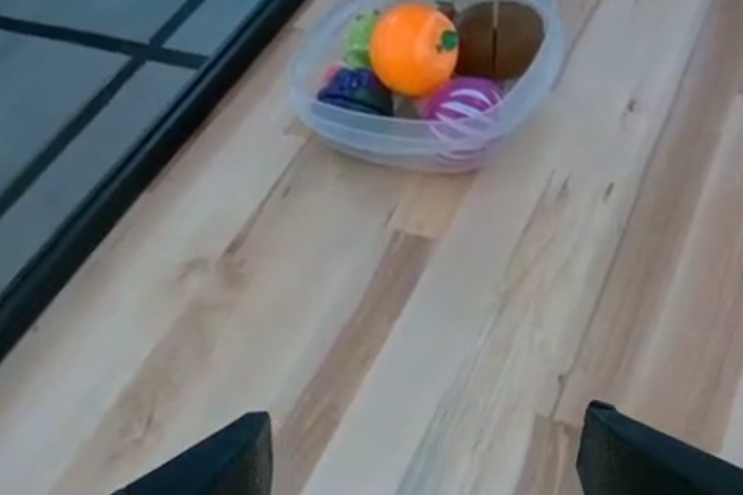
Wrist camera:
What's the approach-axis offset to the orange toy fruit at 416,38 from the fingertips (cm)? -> 31.0 centimetres.
